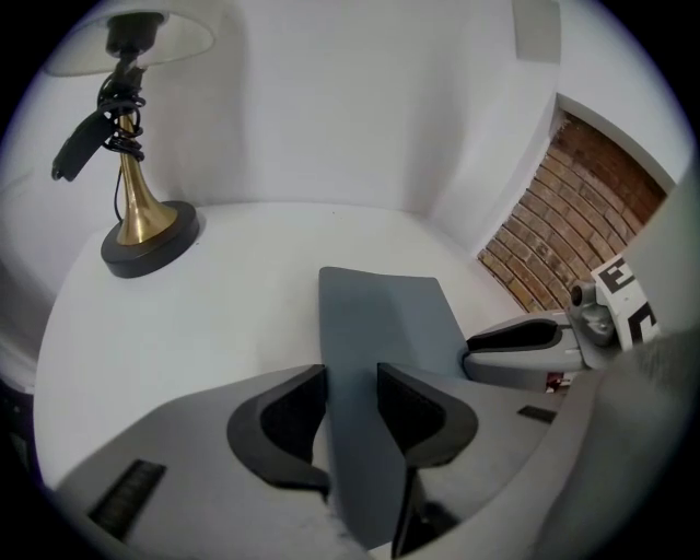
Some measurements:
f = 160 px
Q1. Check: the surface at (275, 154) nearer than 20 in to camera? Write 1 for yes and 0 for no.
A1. 1

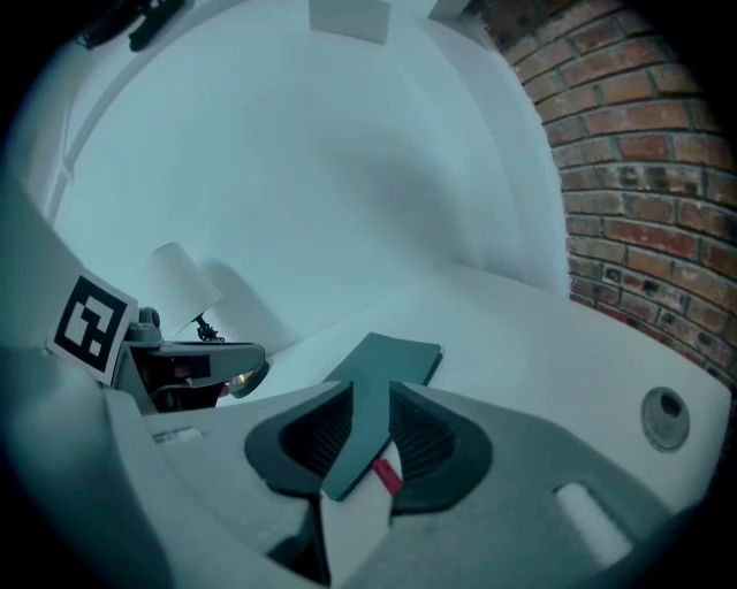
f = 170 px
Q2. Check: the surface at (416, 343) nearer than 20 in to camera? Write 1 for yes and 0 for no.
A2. 1

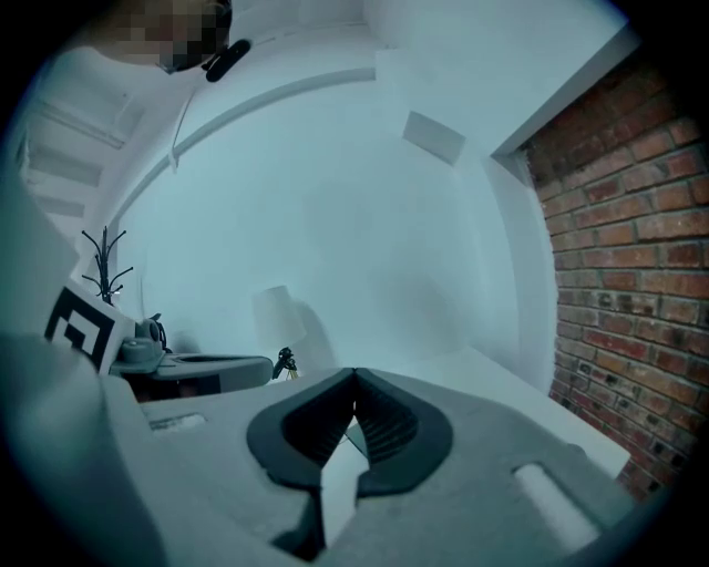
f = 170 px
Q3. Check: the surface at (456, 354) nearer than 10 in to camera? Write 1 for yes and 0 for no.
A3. 0

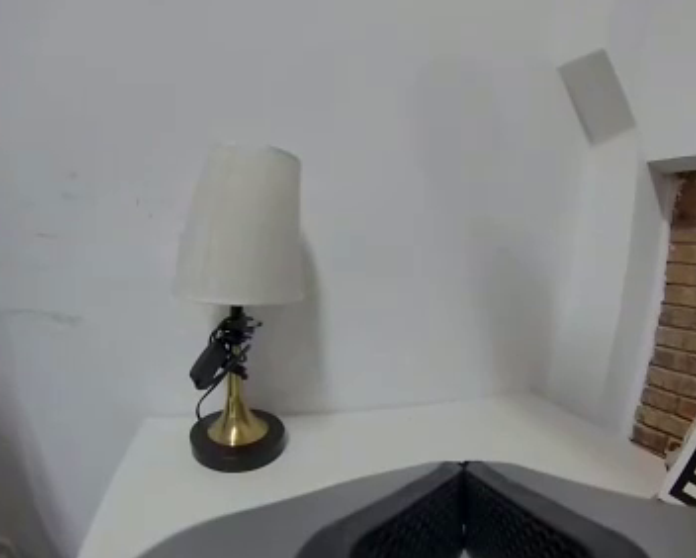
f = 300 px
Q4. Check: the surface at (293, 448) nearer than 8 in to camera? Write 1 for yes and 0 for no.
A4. 0

